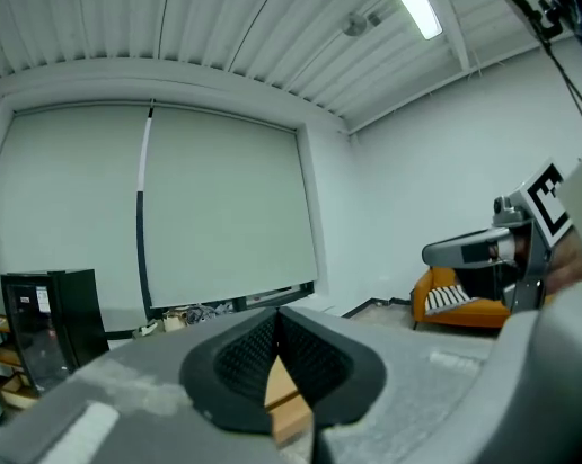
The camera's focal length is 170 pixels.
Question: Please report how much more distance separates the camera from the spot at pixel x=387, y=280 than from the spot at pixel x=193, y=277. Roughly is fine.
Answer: about 3 feet

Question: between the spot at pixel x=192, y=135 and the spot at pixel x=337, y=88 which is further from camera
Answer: the spot at pixel x=337, y=88

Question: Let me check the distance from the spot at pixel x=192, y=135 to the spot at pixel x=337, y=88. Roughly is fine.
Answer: about 6 feet

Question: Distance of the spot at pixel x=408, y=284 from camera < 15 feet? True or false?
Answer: true

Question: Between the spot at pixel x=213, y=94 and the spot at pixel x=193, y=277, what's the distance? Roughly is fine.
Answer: about 6 feet

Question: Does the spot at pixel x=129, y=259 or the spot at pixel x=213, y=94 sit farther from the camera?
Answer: the spot at pixel x=213, y=94

